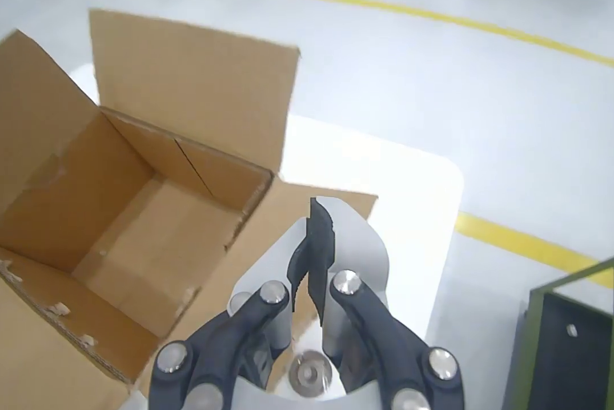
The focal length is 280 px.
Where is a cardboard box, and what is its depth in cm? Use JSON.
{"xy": [114, 224], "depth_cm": 46.0}
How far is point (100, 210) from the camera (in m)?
0.429
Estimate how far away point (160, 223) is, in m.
0.459
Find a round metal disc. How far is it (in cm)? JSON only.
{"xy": [309, 373], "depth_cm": 33.7}
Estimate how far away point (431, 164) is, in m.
0.487
